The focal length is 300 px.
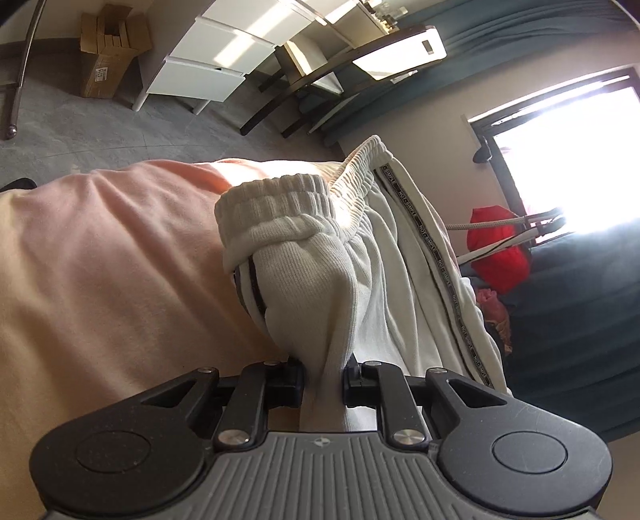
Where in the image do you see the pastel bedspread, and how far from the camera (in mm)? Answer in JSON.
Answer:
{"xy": [99, 260], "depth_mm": 120}

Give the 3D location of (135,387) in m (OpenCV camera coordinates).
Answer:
(-0.085, 0.049, 0.109)

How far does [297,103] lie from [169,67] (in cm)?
116.8

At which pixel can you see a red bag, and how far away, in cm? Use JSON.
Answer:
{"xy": [503, 271], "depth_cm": 120.5}

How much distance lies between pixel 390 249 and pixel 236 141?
45.28 inches

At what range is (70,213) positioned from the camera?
120 millimetres

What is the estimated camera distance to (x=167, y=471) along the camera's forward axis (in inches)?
1.80

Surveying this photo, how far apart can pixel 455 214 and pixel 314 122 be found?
1010mm

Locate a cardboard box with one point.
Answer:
(108, 52)

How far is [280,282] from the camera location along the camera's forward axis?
0.120 metres

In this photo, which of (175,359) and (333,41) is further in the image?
(333,41)

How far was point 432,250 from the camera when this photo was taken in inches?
15.45

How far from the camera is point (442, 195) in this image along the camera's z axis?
1.569 m

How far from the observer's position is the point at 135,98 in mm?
807

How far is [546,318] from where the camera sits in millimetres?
1353

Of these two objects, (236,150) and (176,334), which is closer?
(176,334)

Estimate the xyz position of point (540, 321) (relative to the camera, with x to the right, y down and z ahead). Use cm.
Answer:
(125.6, 24.4, 137.5)

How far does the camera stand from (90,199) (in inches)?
5.25

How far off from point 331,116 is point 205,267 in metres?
1.755

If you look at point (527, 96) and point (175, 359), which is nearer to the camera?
point (175, 359)
